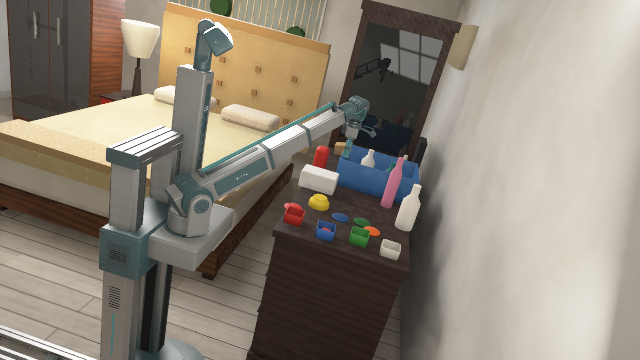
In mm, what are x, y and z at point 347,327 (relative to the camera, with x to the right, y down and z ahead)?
(140, 752, 2071)

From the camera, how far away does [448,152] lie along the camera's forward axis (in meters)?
2.967

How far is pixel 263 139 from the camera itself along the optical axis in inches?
59.84

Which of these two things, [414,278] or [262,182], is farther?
[262,182]

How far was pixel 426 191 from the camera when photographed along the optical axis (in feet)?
11.203

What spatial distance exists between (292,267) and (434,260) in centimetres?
90.9

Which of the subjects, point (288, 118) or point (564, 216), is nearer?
point (564, 216)

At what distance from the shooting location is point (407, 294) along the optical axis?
291.5 centimetres

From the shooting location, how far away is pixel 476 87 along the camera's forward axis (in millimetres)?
2676

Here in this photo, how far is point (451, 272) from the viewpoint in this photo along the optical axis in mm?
1989

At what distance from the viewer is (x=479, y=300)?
4.986 ft

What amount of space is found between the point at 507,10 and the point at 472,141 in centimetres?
84.5

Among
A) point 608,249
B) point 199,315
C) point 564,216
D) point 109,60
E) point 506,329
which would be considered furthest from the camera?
point 109,60

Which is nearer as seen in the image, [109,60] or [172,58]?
[109,60]

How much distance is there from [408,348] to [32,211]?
273.5cm

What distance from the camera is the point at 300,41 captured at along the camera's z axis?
4.297 m

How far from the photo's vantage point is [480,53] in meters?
2.878

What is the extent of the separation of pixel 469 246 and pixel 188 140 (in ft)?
4.221

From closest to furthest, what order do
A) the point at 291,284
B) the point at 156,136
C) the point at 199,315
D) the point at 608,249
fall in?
the point at 608,249
the point at 156,136
the point at 291,284
the point at 199,315

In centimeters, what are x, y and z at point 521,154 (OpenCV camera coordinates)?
(76.2, -9.6, 153.6)

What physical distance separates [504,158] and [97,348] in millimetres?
2207

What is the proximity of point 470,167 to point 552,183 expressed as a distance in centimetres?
101.4

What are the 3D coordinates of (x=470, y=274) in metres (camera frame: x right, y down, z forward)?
(0.632, 0.397, 1.705)
